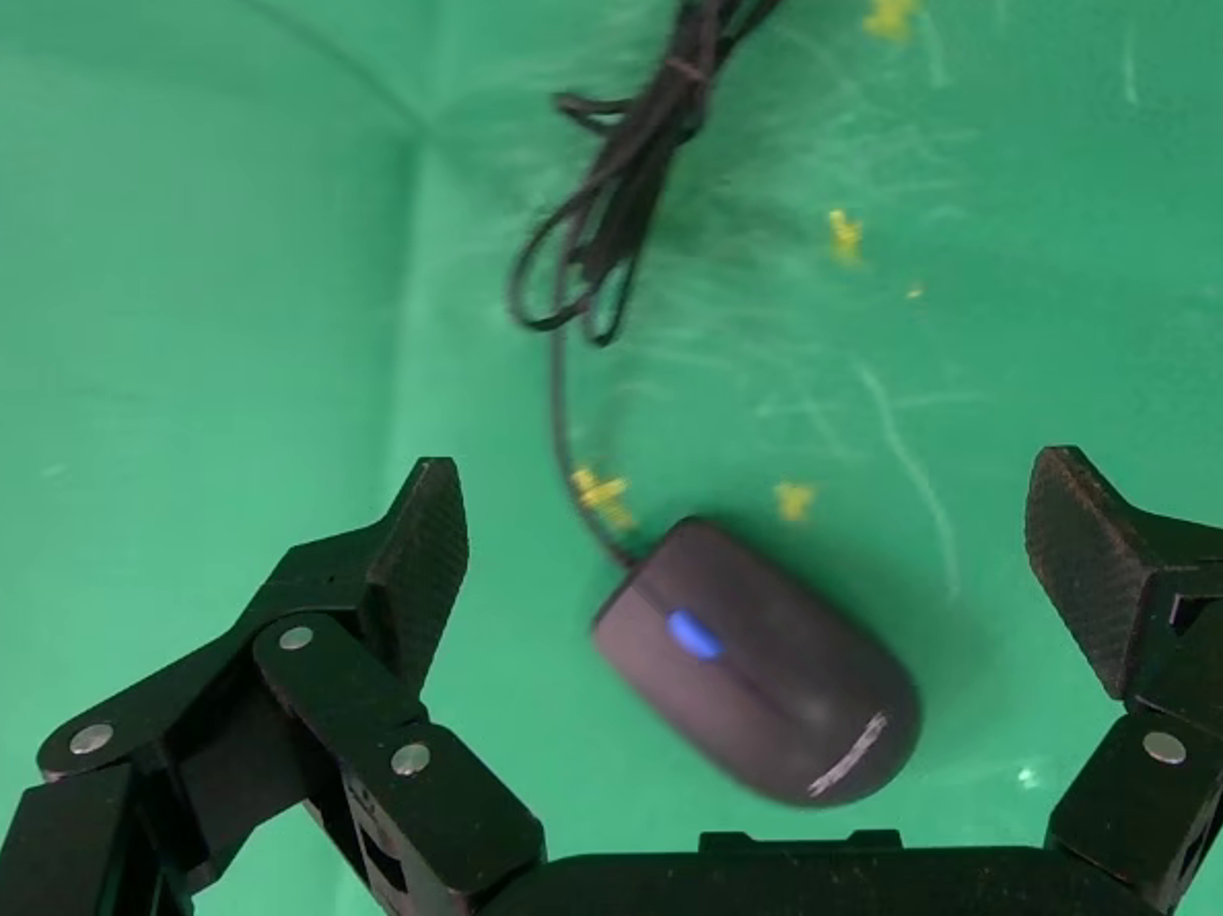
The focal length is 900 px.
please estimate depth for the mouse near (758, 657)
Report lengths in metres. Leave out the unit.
0.255
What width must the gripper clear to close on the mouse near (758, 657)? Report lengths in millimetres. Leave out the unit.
57
